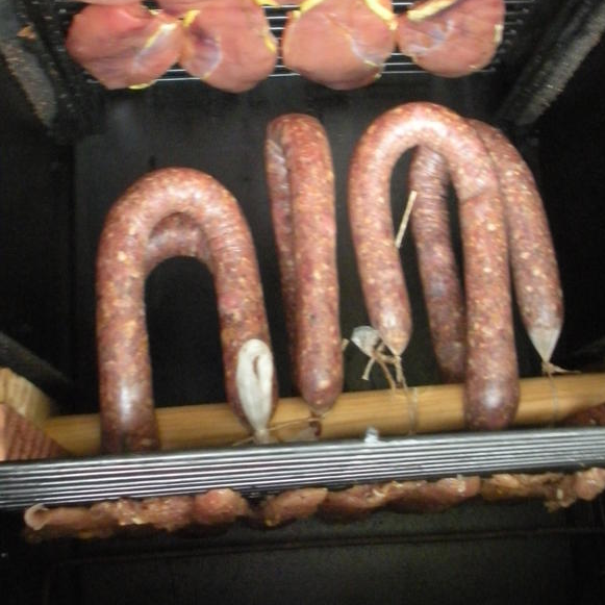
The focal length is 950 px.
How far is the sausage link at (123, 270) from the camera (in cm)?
70.2
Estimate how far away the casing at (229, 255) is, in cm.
70.2
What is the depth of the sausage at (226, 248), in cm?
70.2
